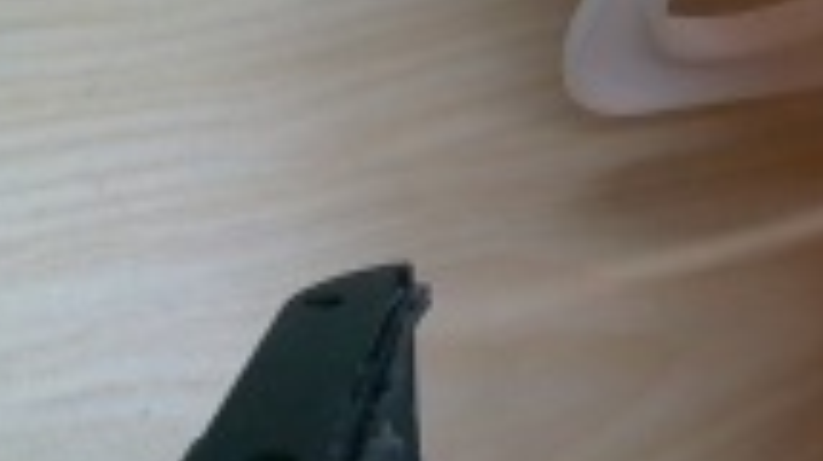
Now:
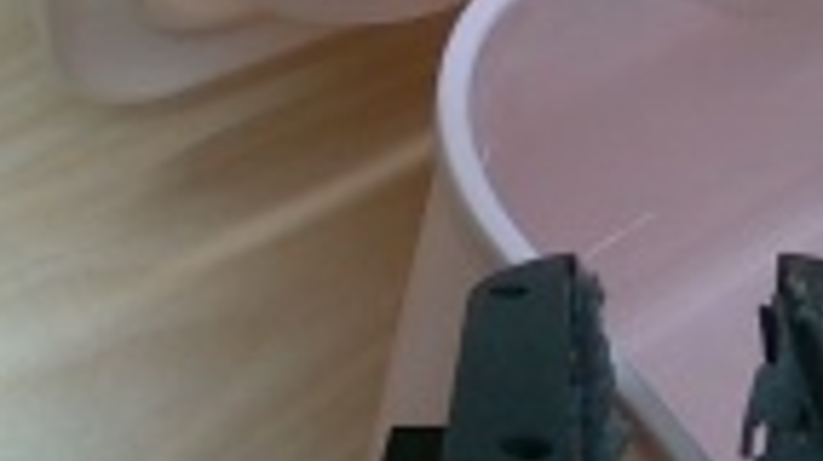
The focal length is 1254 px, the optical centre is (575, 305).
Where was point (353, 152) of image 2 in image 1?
[759, 207]
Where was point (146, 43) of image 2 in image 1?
[652, 57]
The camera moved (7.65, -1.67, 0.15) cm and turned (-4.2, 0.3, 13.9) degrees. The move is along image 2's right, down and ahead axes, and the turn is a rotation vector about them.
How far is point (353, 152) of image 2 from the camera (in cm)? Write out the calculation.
Same point in image 1: (759, 207)
Lens distortion: small
With the camera's turn undone = (759, 207) rotated by (4.2, -0.3, -13.9) degrees = (714, 74)
Disparity in x = 714 − 353 = 361 px
Pixels from centre = 714 − 575 = 139 px
Depth = (focal length × move right − pixels from centre × move ahead) / disparity = (1254 × 7.65 − 139 × 0.15) / 361 = (9593.1 − 20.85) / 361 = 9572.25 / 361 = 26.5 cm
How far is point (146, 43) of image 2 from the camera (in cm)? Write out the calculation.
Same point in image 1: (652, 57)
Lens distortion: small
With the camera's turn undone = (652, 57) rotated by (4.2, -0.3, -13.9) degrees = (573, -50)
Disparity in x = 573 − 146 = 427 px
Pixels from centre = 573 − 575 = -2 px
Depth = (focal length × move right − pixels from centre × move ahead) / disparity = (1254 × 7.65 − (-2) × 0.15) / 427 = (9593.1 − (-0.3)) / 427 = 9593.4 / 427 = 22.5 cm
